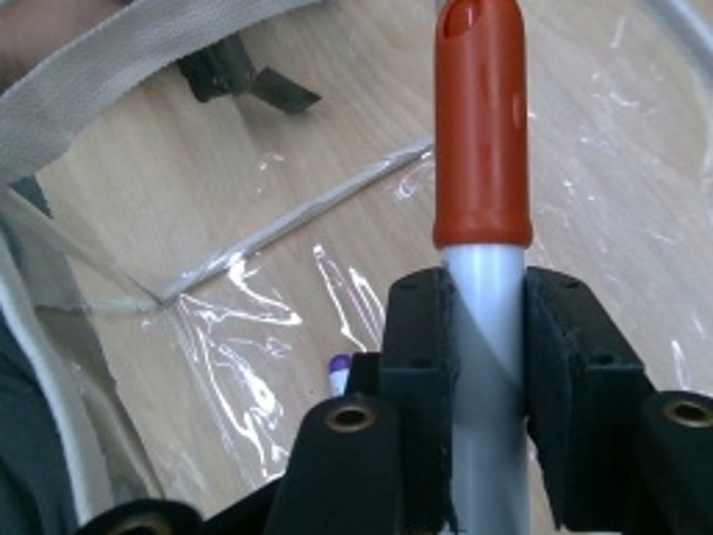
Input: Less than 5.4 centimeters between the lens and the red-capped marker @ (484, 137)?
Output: no
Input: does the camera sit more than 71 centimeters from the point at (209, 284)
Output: no
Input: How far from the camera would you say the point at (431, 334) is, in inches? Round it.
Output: Depth: 3 inches.
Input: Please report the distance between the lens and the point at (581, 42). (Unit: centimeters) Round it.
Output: I'd estimate 39 centimeters.
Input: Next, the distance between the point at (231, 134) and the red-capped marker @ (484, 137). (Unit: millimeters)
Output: 316 millimeters
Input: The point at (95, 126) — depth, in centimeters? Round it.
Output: Depth: 41 centimeters.
